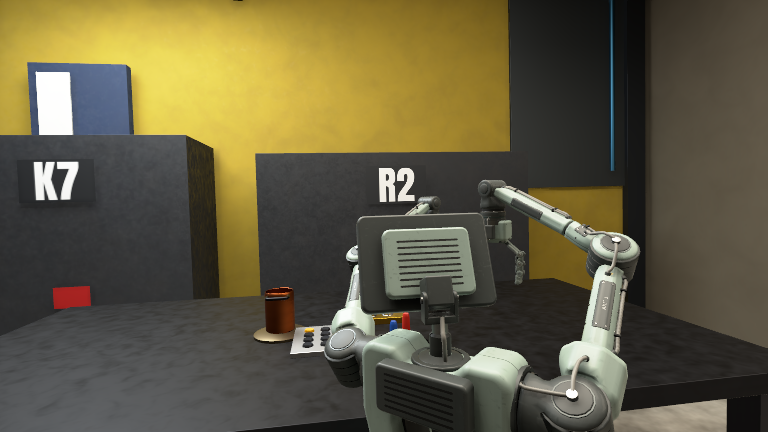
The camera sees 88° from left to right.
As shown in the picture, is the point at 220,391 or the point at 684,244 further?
the point at 684,244

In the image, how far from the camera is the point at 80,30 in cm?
322.5

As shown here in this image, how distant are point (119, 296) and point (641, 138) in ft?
15.448

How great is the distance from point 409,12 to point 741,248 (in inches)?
133.75

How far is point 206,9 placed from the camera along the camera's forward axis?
3.365 m

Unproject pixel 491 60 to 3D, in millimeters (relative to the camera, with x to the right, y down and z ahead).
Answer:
(1015, -1468, 3765)

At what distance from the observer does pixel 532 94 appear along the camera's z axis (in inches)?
149.91

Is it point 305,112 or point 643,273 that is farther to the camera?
point 643,273

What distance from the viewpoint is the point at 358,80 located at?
3.581 meters

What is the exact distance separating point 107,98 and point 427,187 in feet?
8.594

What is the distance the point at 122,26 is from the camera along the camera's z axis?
3.271 meters

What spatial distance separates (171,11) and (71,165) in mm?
1574

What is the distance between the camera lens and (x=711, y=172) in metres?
3.409

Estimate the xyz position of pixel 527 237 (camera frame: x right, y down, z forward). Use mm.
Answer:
(1127, 169, 3130)

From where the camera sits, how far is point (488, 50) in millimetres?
3757

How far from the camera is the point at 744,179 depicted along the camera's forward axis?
3.145 meters

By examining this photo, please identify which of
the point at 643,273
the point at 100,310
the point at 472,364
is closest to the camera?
the point at 472,364

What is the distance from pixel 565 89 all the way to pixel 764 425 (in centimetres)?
331.9

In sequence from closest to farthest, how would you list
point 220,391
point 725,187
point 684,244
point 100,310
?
point 220,391 → point 100,310 → point 725,187 → point 684,244

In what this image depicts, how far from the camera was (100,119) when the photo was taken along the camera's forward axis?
3.152m

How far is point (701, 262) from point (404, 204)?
9.047 ft

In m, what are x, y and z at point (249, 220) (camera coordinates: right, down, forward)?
(-1.173, 0.039, 3.478)

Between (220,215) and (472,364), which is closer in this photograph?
(472,364)
